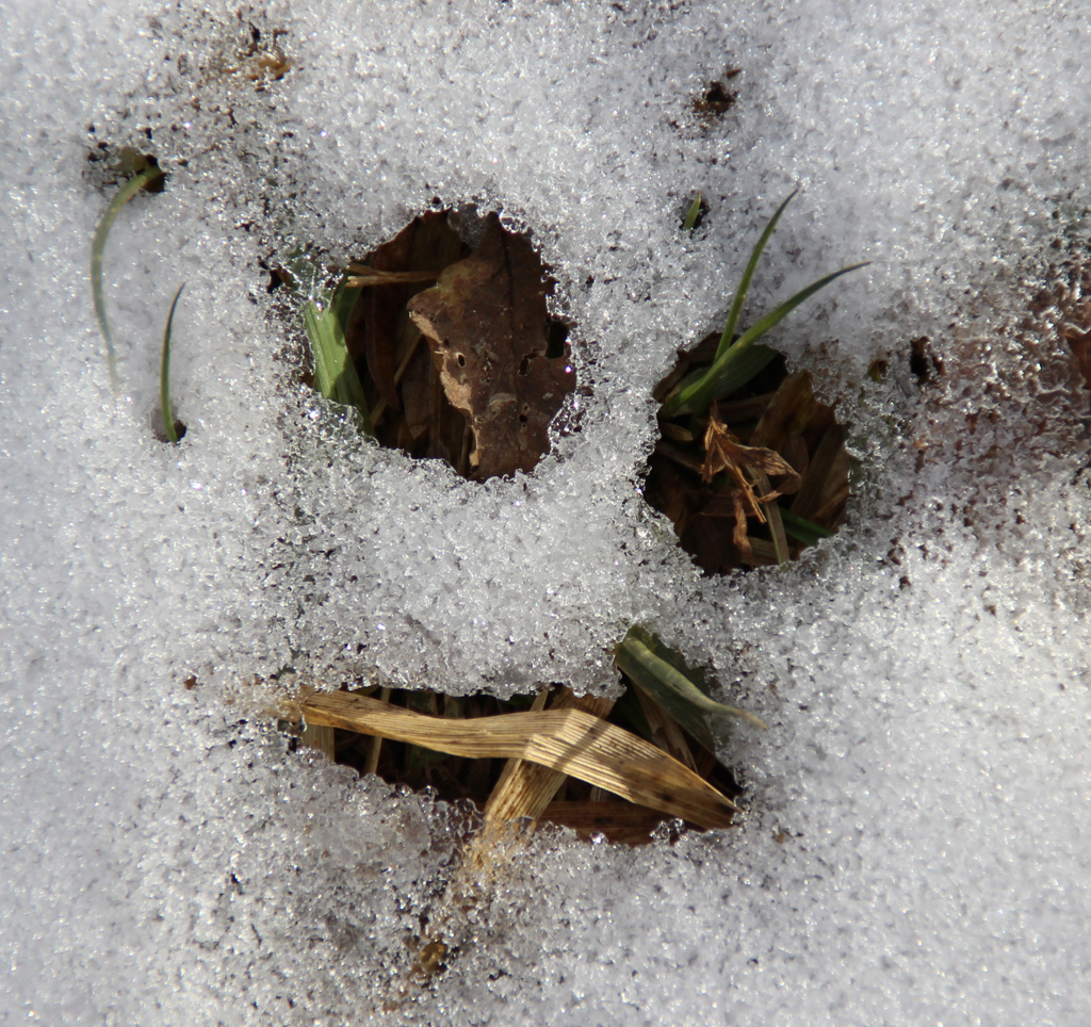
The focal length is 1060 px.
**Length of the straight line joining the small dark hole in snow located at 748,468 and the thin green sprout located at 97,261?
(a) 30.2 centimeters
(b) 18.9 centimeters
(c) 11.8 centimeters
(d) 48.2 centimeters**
c

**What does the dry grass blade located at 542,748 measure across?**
0.9 centimeters

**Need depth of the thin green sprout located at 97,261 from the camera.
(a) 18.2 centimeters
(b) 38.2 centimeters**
a

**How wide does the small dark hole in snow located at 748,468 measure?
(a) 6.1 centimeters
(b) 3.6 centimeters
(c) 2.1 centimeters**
b

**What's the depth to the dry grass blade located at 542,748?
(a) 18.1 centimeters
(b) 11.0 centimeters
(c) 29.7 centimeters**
a

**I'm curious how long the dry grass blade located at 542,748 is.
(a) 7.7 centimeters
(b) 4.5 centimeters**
a

